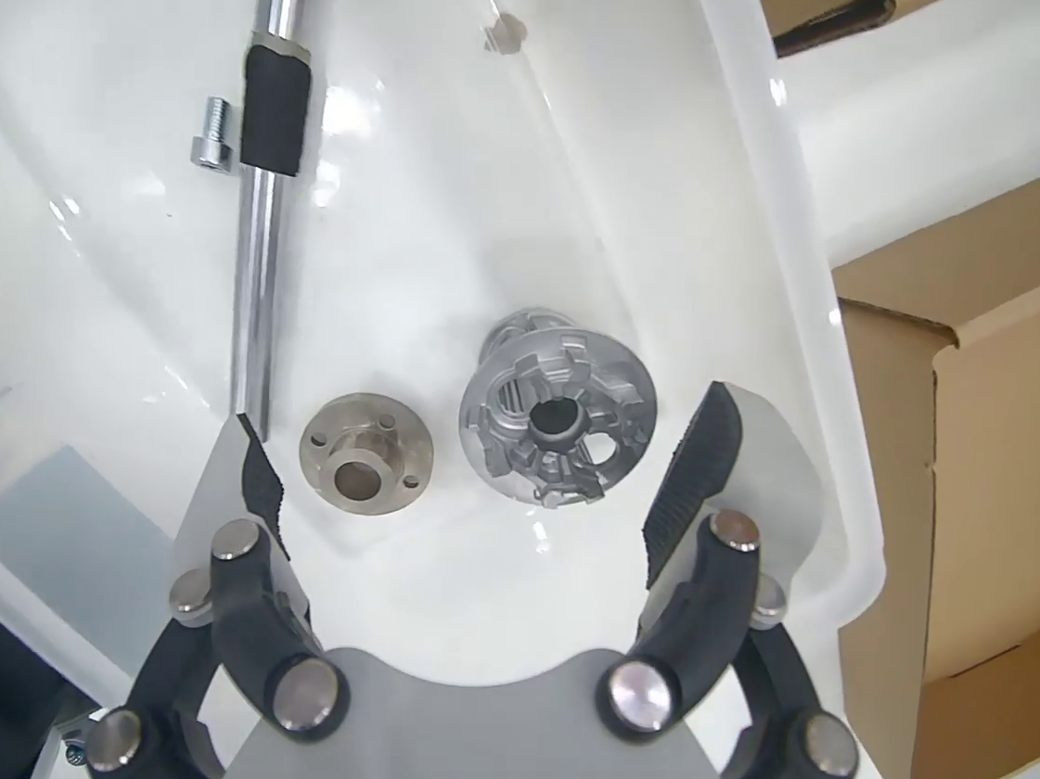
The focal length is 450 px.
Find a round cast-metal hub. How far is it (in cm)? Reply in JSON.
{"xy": [364, 450], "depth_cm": 18.2}
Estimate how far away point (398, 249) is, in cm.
16.8
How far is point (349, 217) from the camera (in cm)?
16.3
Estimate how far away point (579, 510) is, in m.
0.21
